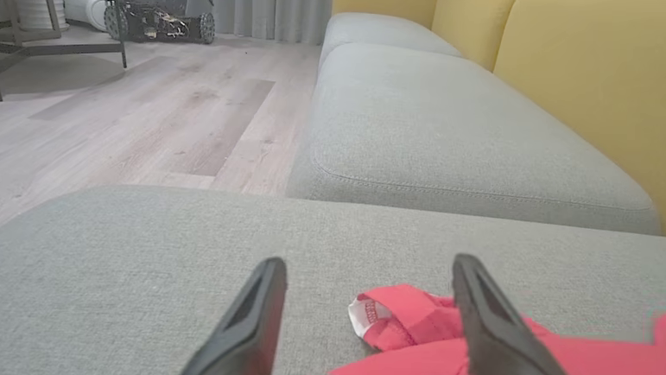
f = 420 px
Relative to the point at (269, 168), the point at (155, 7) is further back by 1.61 m.
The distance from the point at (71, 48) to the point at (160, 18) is 0.99 m.
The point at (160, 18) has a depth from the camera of 2.98 m.
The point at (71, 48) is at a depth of 2.11 m.
